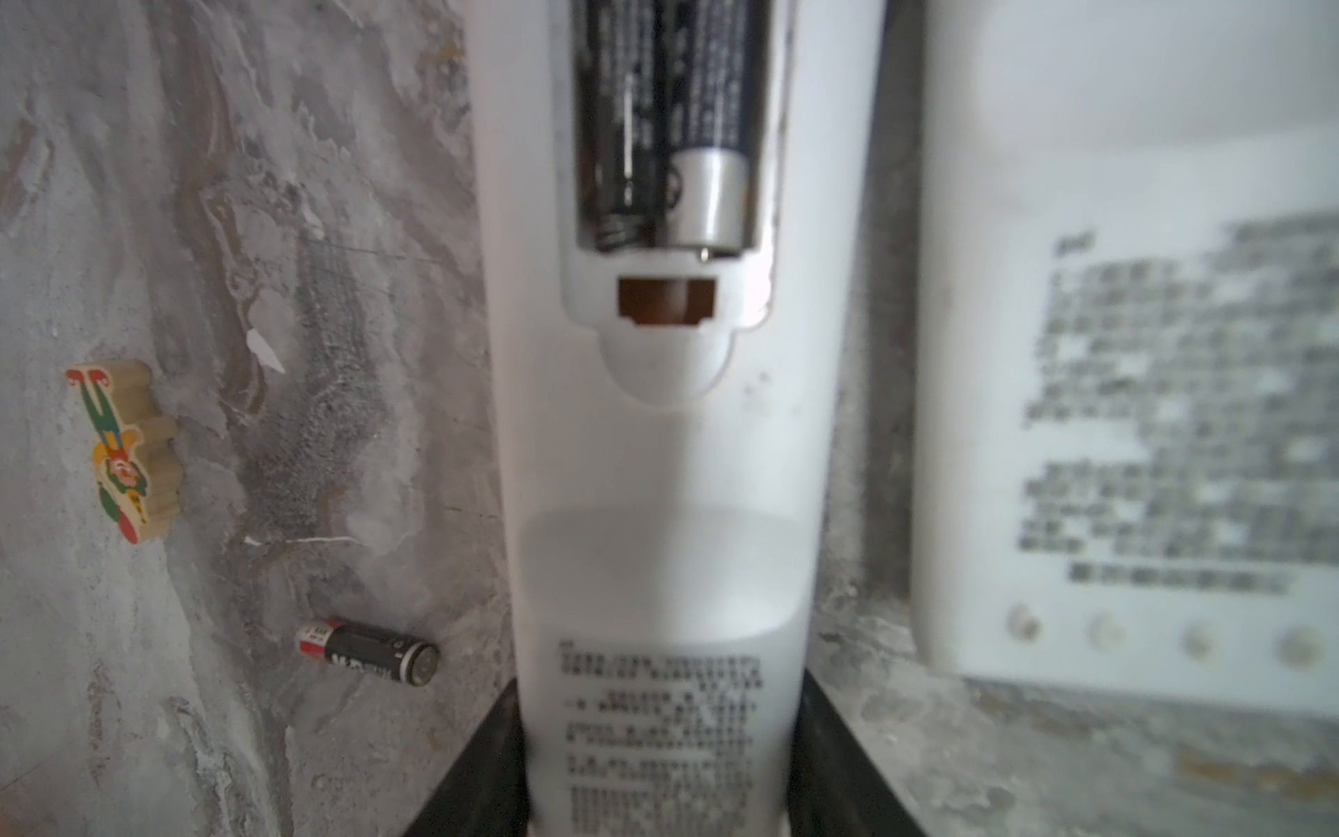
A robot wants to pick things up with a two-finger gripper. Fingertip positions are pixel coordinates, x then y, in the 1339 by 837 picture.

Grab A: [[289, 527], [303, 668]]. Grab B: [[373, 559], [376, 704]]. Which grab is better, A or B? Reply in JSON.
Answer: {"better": "B", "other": "slips"}

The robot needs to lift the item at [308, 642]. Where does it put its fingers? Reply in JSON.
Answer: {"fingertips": [[365, 589], [379, 681]]}

